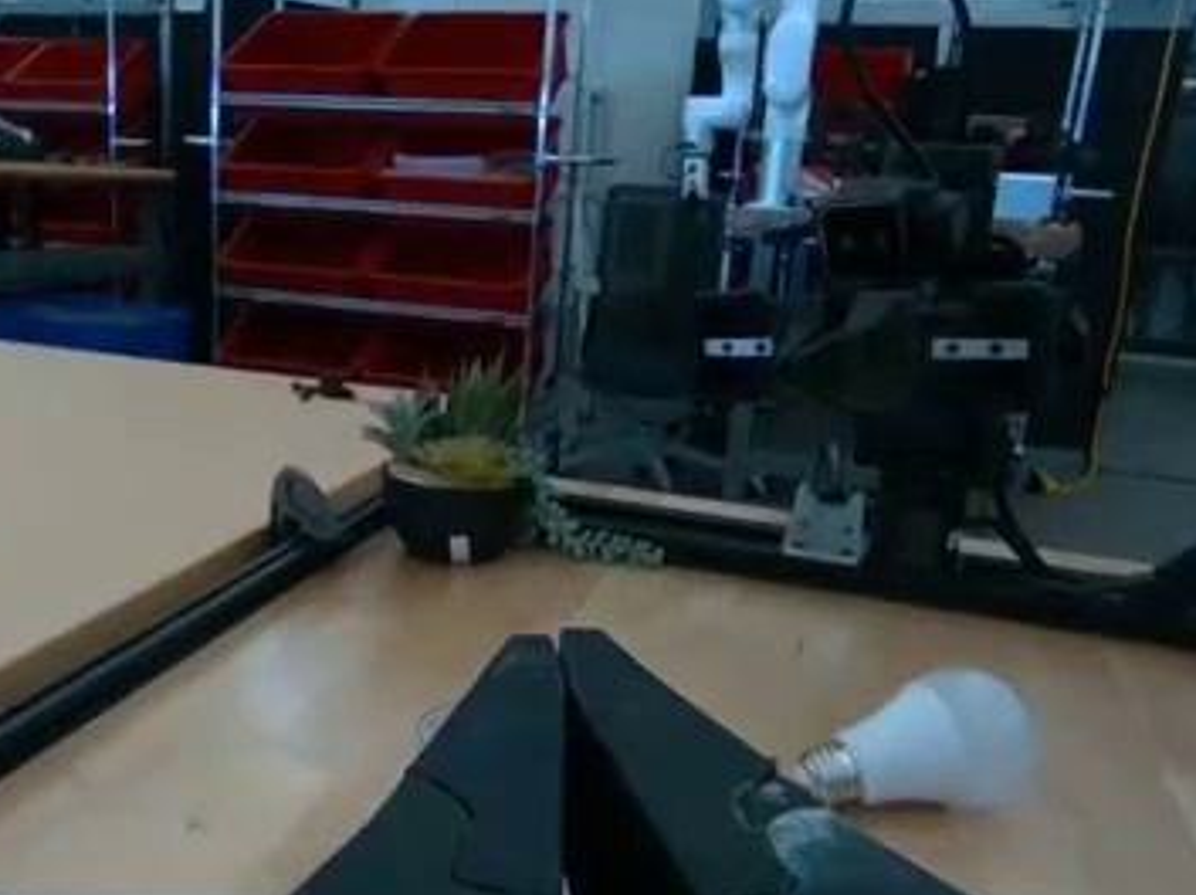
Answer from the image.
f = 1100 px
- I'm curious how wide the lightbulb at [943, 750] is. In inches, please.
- Maybe 2.0 in.
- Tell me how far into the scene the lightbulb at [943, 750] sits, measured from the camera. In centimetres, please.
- Roughly 45.3 cm.
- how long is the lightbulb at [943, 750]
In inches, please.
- Approximately 3.2 in.
